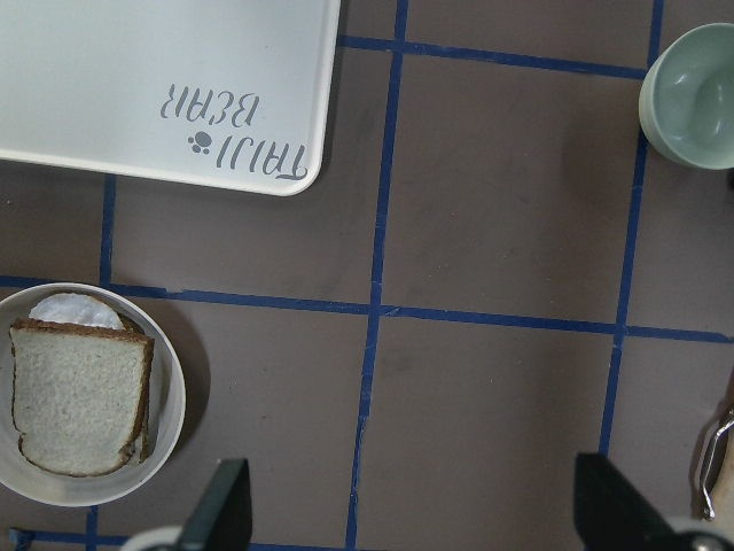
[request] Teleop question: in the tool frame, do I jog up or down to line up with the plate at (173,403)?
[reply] For pointing at the plate at (173,403), the required vertical shift in the end effector's frame is down.
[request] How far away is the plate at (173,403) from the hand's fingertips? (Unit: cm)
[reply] I'd put it at 38.9 cm.
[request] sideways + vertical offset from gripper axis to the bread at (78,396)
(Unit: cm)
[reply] Go 26.4 cm to the left and 7.3 cm down.
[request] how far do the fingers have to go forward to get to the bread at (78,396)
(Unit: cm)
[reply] 29.2 cm.
